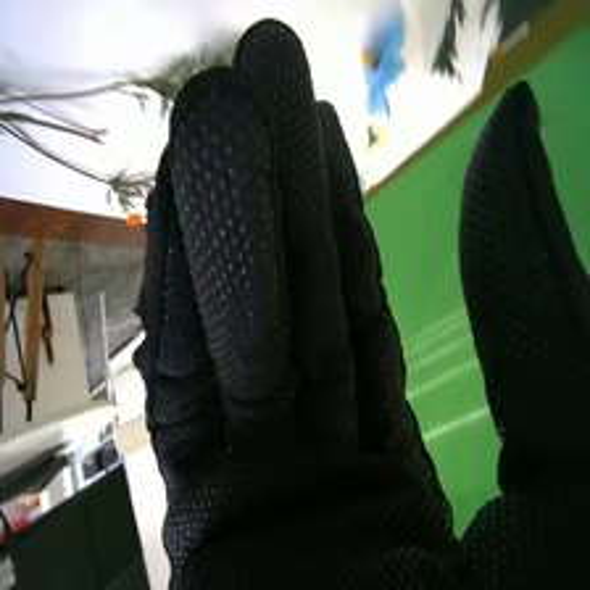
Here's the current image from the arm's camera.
At which pixel can you see the blue flower, and how far away, in inches? Answer None if you can't see it.
Answer:
(x=385, y=59), 9 inches
Is it the case that the point at (x=69, y=333) is closer to the camera than the point at (x=343, y=85)?
Answer:
No.
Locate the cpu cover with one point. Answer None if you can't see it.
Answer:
None
